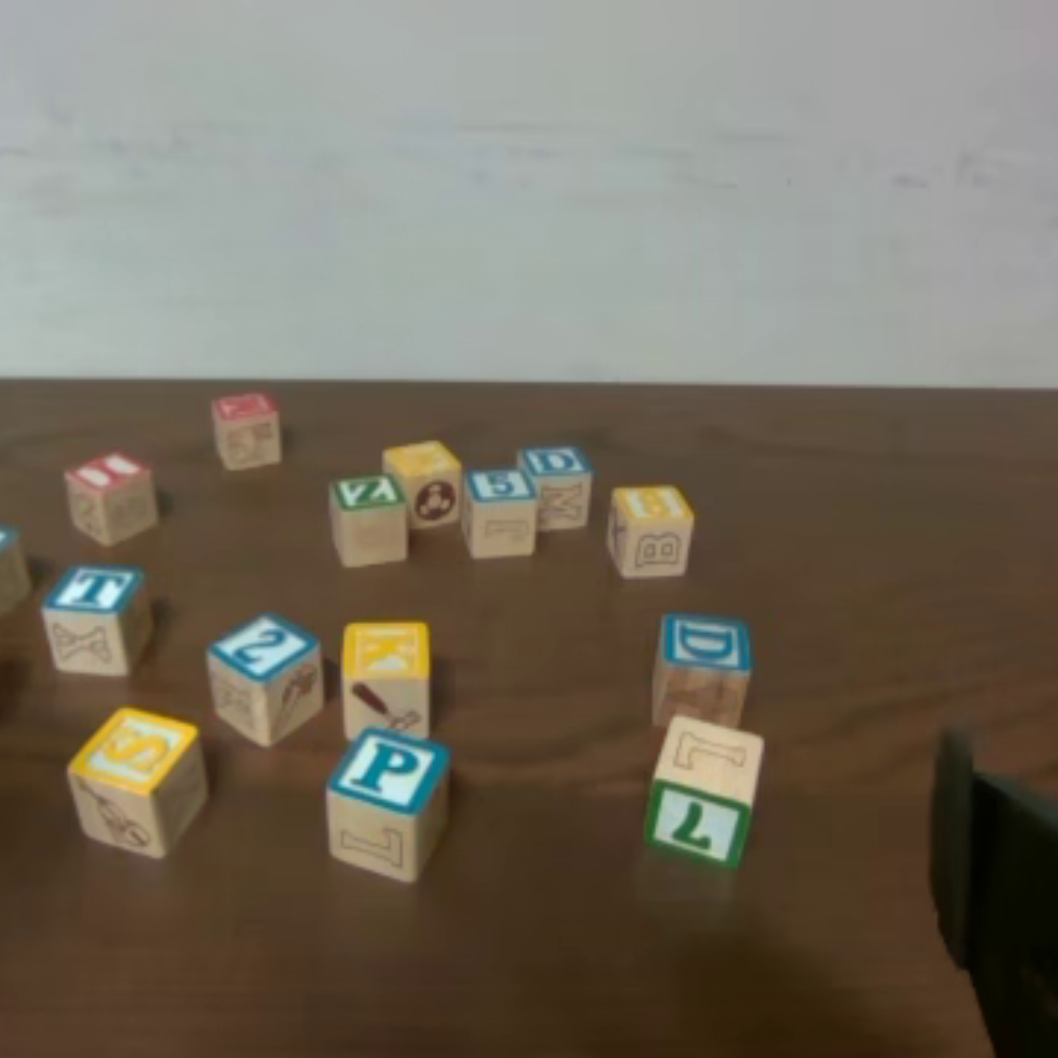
In three-dimensional space, how far apart are the patterned cube near <263, 659> and the yellow-faced cube near <648, 527>? Roughly is fine. -> 186mm.
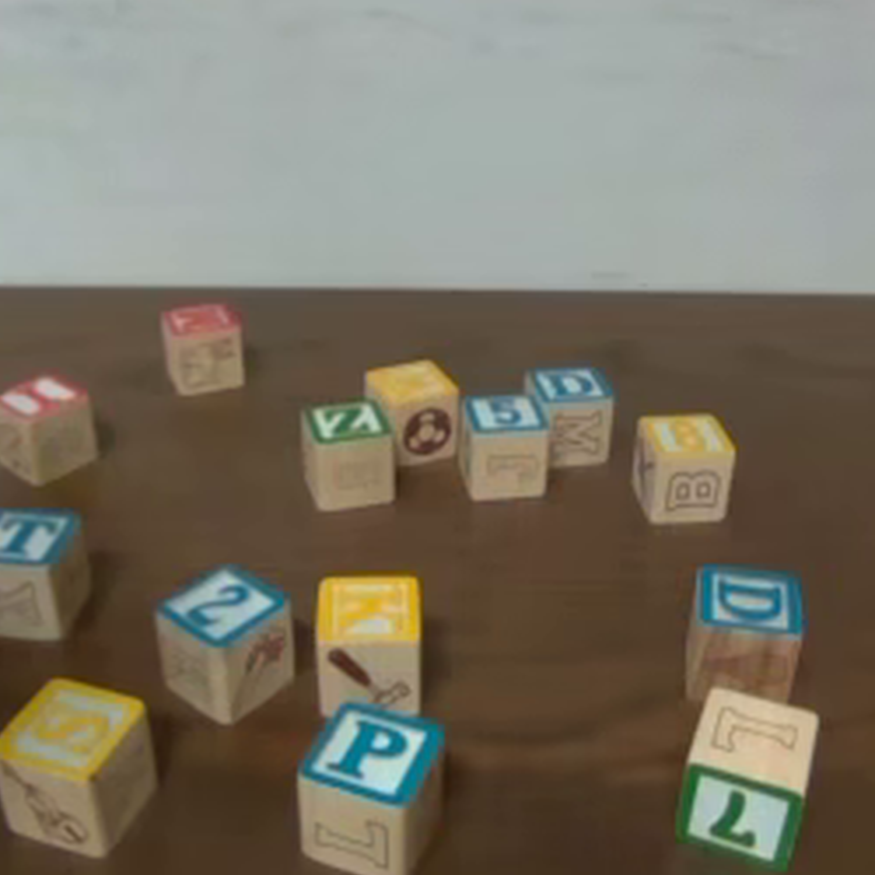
In three-dimensional space, how far apart are the patterned cube near <222, 621> and the yellow-faced cube near <680, 463>? Roughly is fine. -> 185mm.
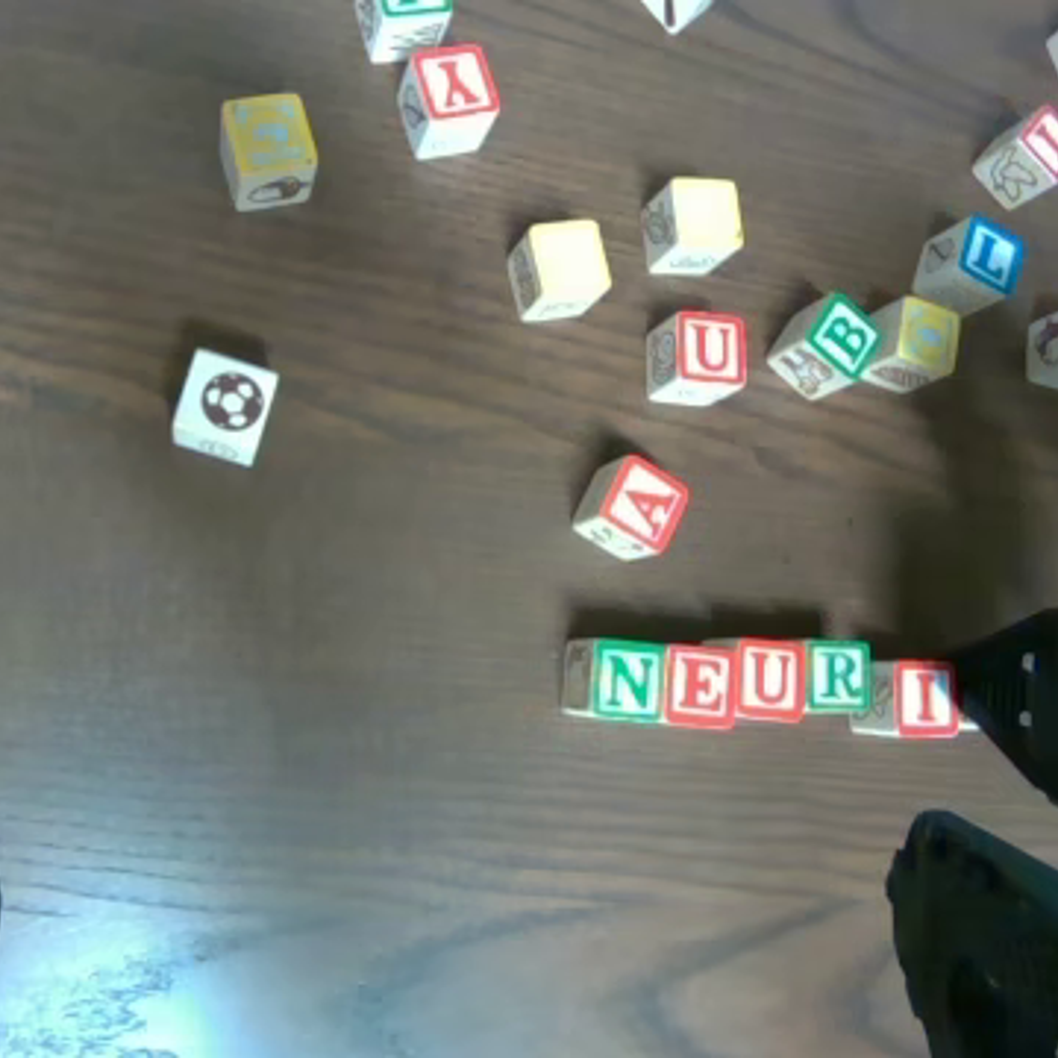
In three-dimensional space, how far apart are the red-faced cube near <700, 339> and the yellow-faced cube near <268, 151>? Roughly is fine. -> 184mm.
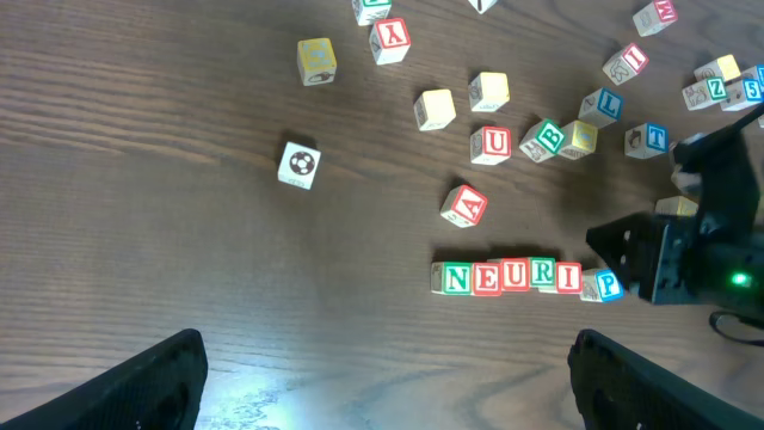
In three-dimensional space, how far apart are the red-faced cube near <492, 137> and the yellow-faced cube near <316, 61>? Roughly is fine. -> 184mm.
